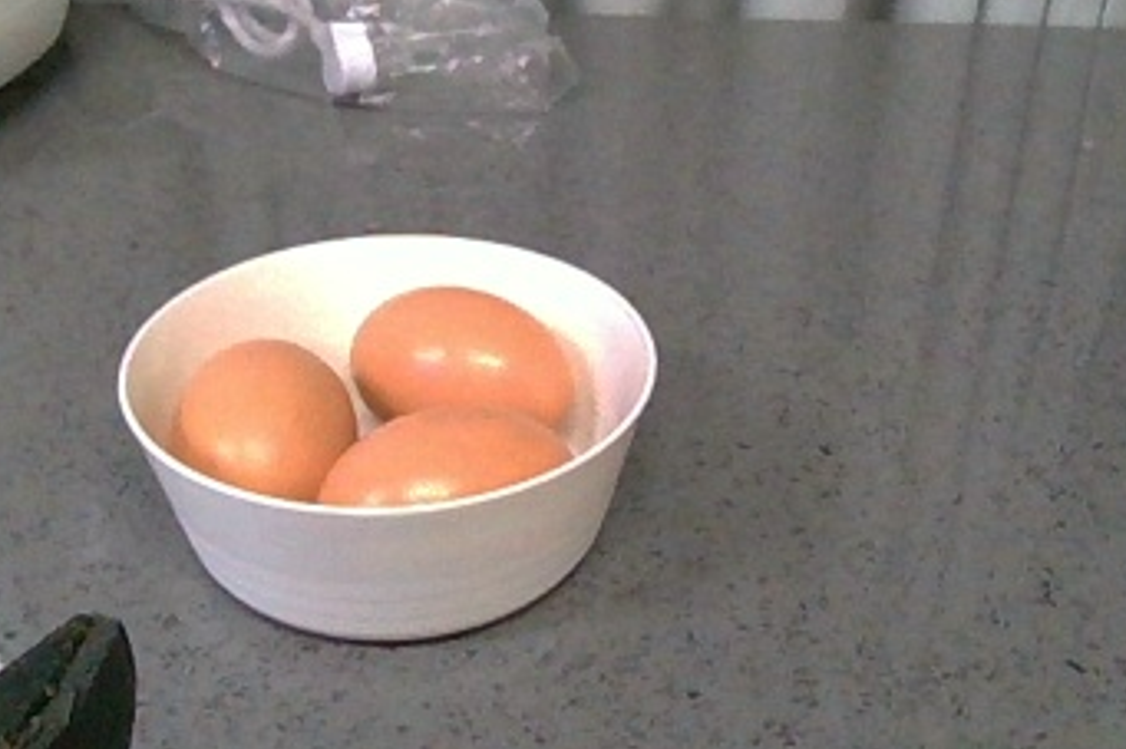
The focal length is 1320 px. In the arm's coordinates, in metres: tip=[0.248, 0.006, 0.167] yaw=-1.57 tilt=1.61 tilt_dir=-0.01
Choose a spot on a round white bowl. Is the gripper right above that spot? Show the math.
Round white bowl: at (387, 549)
Going straight down, the gripper lands: below the picture
Error right in the picture ≈ -0.038 m
Error up in the picture ≈ 0.131 m
Picture right, in the arm's axes = (cos(yaw), sin(yaw)) = (cos(-1.57), sin(-1.57)) = (0.001, -1.000)
Picture up, in the arm's axes = (-sin(yaw), cos(yaw)) = (1.000, 0.001)
Move = error right × picture right + error up × picture up = -0.038 × (0.001, -1.000) + 0.131 × (1.000, 0.001) = (0.131, 0.038) m
Goal = tip + move = (0.248, 0.006) + (0.131, 0.038) = (0.379, 0.044) m
Length of the move = √(0.131² + 0.038²) = 0.136 m
Lined up (within 0.02 m)? 0.136 ≥ 0.02, so no
